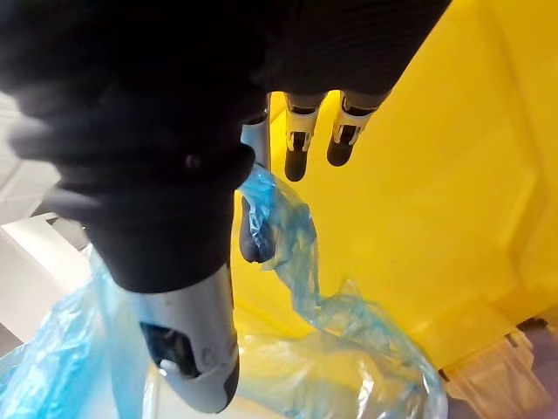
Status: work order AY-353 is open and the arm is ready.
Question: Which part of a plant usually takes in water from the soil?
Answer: The roots usually take in water from the soil.

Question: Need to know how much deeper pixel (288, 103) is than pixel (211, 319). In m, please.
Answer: 0.049 m.

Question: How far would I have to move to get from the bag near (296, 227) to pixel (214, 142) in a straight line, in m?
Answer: 0.086 m.

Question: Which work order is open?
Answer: The open work order is AY-353.

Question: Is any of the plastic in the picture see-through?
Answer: Yes, some of the plastic is see-through.

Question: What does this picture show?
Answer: A black and silver robot hand is holding crumpled, light blue plastic in front of a large yellow surface.

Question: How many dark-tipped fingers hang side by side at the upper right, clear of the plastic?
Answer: Two fingers hang there, clear of the plastic.

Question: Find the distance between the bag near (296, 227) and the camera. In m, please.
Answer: 0.132 m.

